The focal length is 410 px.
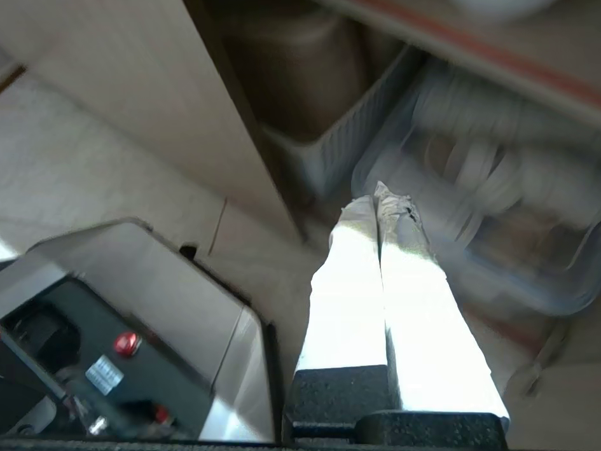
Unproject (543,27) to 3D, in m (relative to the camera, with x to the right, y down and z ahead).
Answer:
(0.184, -0.151, 0.291)

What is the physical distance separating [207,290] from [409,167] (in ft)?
0.982

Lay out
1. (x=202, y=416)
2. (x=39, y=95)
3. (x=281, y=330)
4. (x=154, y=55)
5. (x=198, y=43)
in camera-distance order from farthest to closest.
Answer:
(x=39, y=95) > (x=281, y=330) > (x=202, y=416) > (x=154, y=55) > (x=198, y=43)

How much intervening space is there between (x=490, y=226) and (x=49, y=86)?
1065 millimetres

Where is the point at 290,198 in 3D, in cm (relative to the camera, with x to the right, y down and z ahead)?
(-1.3, -3.7, 58.0)

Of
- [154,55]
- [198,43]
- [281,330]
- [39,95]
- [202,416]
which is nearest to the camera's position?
[198,43]

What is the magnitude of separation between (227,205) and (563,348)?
63.2 cm

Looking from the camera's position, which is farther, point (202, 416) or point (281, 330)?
point (281, 330)

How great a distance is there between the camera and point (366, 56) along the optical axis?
0.562 m

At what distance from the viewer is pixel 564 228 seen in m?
0.484

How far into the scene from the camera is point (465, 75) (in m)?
0.525

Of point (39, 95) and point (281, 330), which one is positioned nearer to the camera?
point (281, 330)

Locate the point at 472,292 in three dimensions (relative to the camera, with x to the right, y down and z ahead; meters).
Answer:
(0.243, 0.095, 0.554)

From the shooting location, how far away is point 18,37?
0.670 metres

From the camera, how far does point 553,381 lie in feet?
1.430

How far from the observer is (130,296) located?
554mm

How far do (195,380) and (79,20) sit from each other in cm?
40.0

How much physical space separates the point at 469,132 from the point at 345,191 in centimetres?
25.3

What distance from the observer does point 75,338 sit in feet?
1.820

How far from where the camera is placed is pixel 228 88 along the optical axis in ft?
1.126

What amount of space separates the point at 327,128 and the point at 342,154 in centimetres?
6.7

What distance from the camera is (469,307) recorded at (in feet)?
1.998

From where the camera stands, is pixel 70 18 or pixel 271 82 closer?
pixel 70 18
